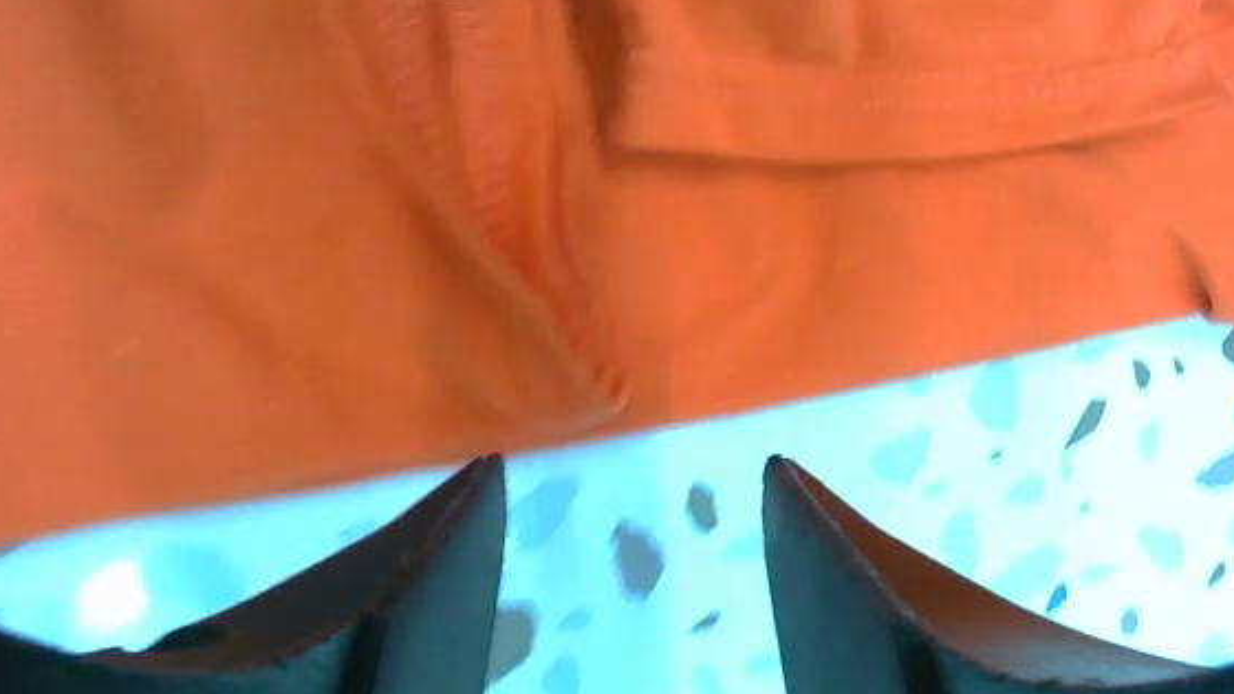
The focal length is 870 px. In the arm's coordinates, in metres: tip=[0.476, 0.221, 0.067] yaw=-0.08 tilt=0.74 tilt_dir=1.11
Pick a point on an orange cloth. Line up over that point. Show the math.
Orange cloth: at (349, 153)
Spot straight below the gripper: (562, 413)
Offset right in the image ≈ -0.043 m
Offset up in the image ≈ 0.057 m
Image right, in the arm's axes = (cos(yaw), sin(yaw)) = (cos(-0.08), sin(-0.08)) = (0.997, -0.080)
Image up, in the arm's axes = (-sin(yaw), cos(yaw)) = (0.080, 0.997)
Move = offset right × image right + offset up × image up = -0.043 × (0.997, -0.080) + 0.057 × (0.080, 0.997) = (-0.038, 0.060) m
Target = tip + move = (0.476, 0.221) + (-0.038, 0.060) = (0.438, 0.281) m
Length of the move = √((-0.038)² + 0.060²) = 0.071 m
Lined up before moving (within 0.02 m)? 0.071 ≥ 0.02, so no
